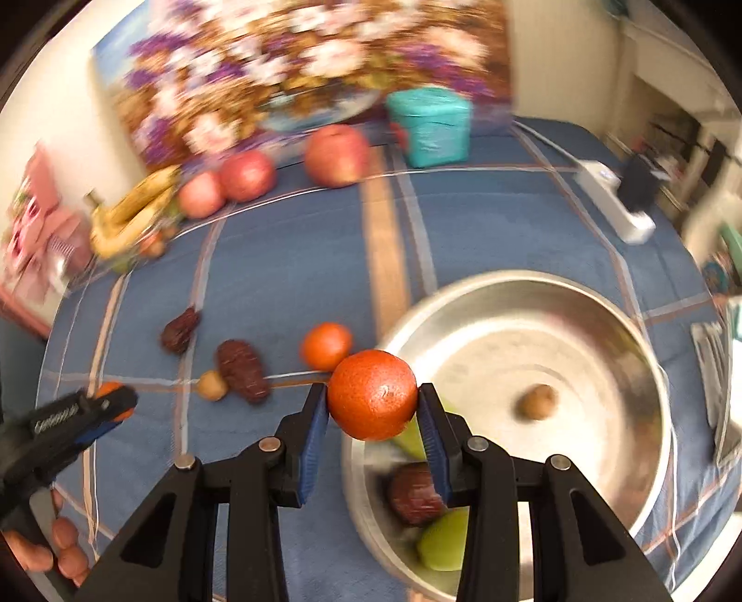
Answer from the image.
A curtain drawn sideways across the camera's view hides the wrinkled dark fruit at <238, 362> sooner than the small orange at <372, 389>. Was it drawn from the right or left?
left
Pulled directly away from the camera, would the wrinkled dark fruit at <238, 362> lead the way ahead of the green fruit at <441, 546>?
yes
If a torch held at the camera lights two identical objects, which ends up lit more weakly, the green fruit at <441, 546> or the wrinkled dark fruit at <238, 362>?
the wrinkled dark fruit
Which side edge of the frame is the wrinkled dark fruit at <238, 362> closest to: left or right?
left
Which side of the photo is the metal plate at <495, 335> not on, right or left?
left
